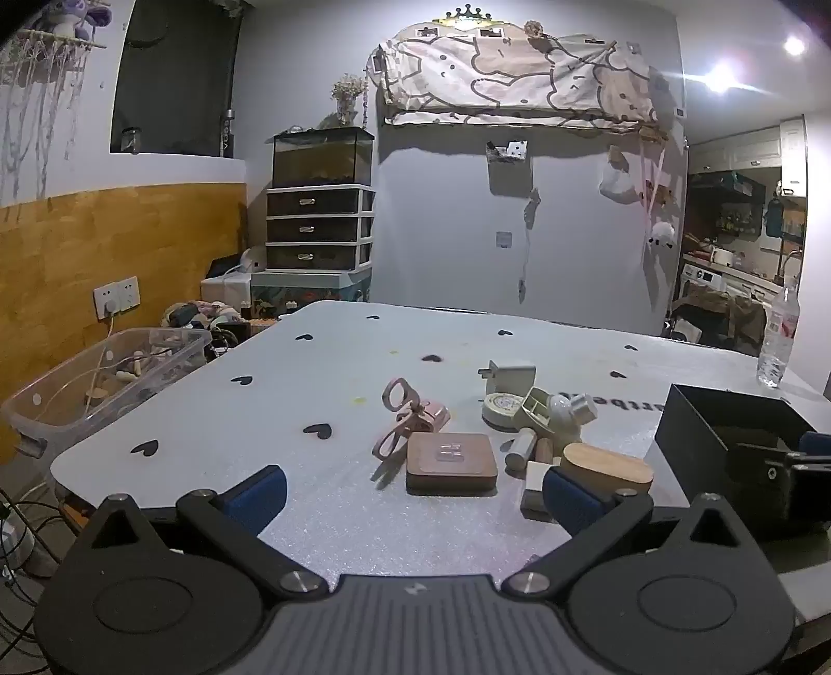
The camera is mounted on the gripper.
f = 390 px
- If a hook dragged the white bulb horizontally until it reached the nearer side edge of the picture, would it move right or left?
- Right
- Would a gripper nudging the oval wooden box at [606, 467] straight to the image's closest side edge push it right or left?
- Right
